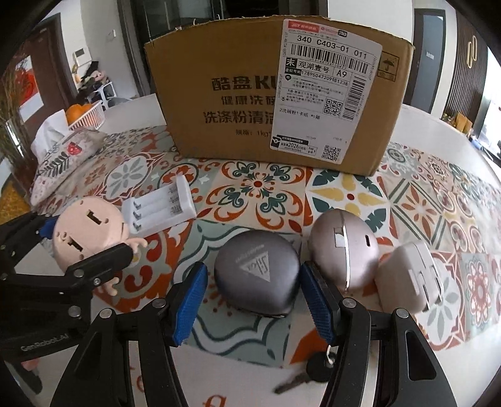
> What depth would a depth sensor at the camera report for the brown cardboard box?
Depth: 120 mm.
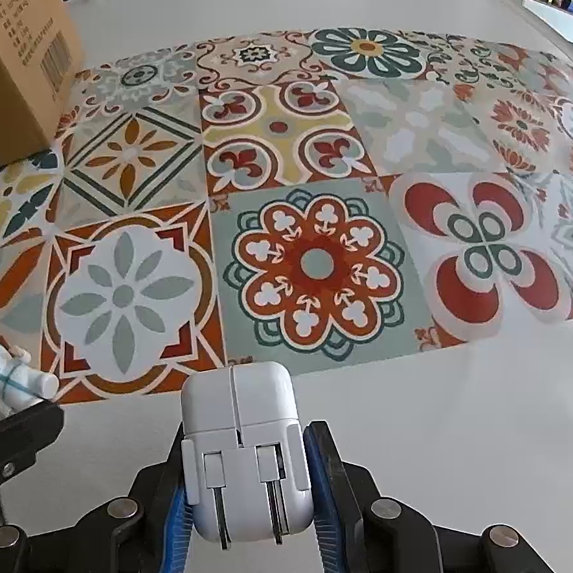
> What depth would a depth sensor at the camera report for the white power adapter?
Depth: 87 mm.
